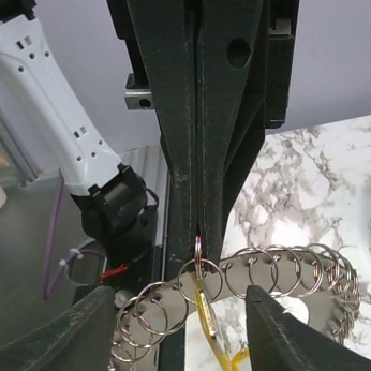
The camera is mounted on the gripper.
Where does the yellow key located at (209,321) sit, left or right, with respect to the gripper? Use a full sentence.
The side of the gripper that the yellow key located at (209,321) is on is the right.
